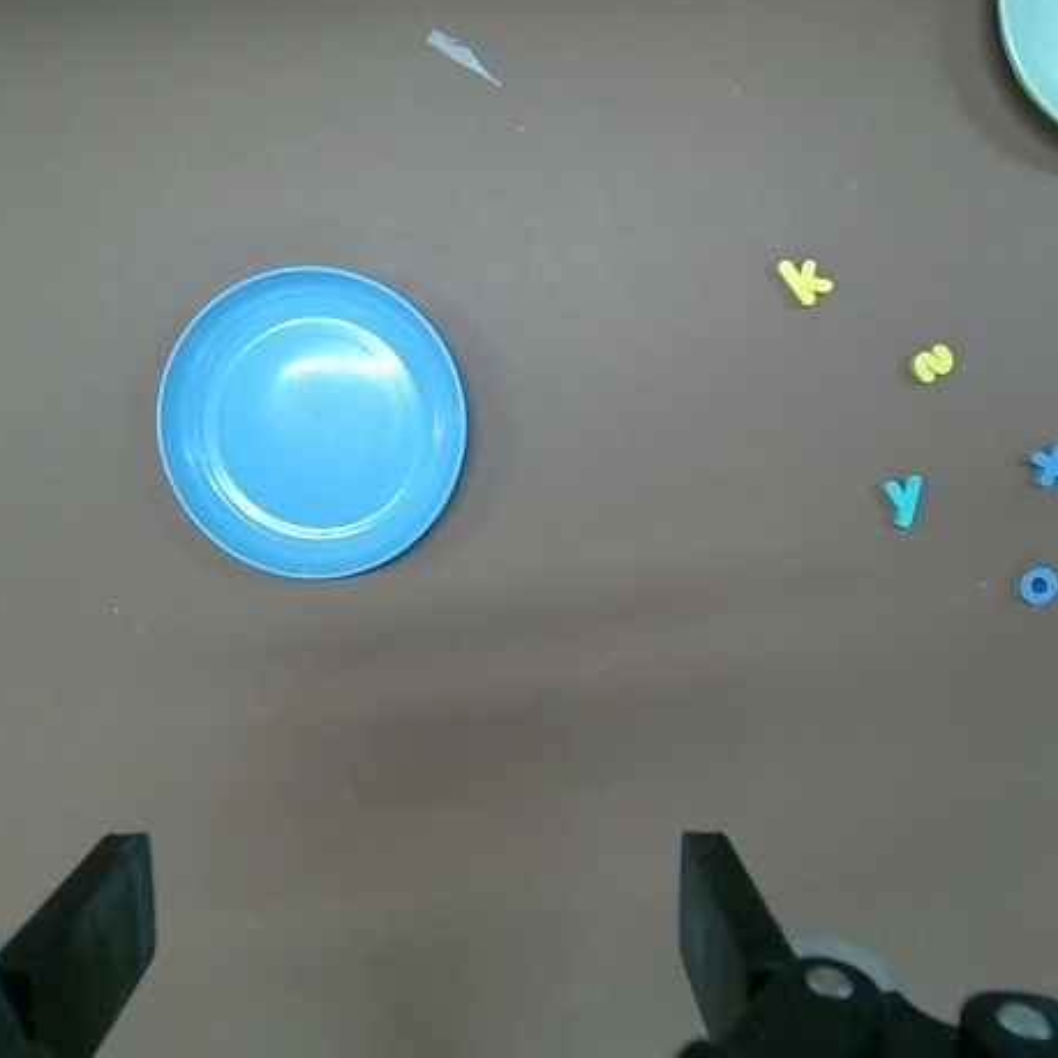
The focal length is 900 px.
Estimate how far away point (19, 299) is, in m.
0.588
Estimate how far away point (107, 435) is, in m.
0.597
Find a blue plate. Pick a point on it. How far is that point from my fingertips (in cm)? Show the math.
Where the fingertips would meet: pixel (420, 851), depth ≈ 16.4 cm
Blue plate: pixel (313, 423), depth ≈ 58.8 cm
Forward = object depth − fingertip depth = 58.8 − 16.4 = 42.4 cm
Right of the fingertips ≈ -9.7 cm
Down from the fingertips ≈ -12.1 cm
Distance = √(forward² + right² + down²) = √(42.4² + (-9.7)² + (-12.1)²) = 45.1 cm
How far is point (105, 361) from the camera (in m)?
0.592
